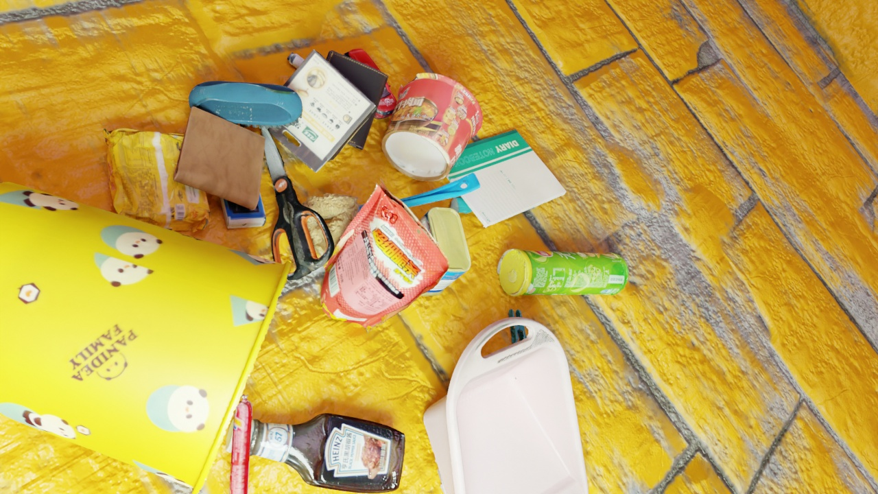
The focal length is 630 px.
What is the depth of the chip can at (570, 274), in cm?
98.9
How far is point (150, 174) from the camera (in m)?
0.72
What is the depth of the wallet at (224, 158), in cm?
77.7
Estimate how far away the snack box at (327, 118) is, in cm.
87.4
